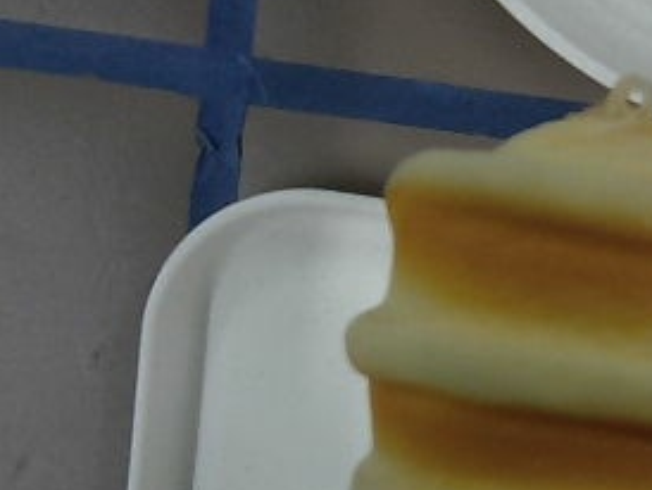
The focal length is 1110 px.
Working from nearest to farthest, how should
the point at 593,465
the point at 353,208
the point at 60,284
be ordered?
1. the point at 593,465
2. the point at 353,208
3. the point at 60,284

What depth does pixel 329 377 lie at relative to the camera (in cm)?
24.1

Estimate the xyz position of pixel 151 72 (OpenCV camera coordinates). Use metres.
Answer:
(-0.036, -0.036, 0.240)

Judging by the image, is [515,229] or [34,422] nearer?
[515,229]

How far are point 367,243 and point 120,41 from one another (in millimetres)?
66

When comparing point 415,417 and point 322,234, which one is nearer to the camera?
point 415,417

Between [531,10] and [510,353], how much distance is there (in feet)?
0.303

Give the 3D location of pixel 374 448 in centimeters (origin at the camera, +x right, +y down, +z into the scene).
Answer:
(0.6, 2.6, 13.9)

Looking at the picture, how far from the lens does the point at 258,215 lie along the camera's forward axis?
231 mm

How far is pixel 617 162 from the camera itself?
0.435ft

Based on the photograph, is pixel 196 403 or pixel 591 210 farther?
pixel 196 403

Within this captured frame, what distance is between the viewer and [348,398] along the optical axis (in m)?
0.241

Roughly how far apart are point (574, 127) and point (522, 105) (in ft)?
0.292

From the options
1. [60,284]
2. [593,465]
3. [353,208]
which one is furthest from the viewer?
[60,284]

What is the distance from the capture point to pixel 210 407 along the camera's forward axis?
0.246 meters

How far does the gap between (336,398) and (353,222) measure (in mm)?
39

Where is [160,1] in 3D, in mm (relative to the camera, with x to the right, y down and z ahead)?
(-34, -50, 238)

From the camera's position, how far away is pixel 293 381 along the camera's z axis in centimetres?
24.2

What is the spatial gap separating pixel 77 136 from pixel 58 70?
0.014 m

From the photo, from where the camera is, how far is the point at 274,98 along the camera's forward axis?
0.237m

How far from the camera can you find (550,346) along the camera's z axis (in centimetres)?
12.7

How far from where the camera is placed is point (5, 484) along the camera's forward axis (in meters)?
0.257
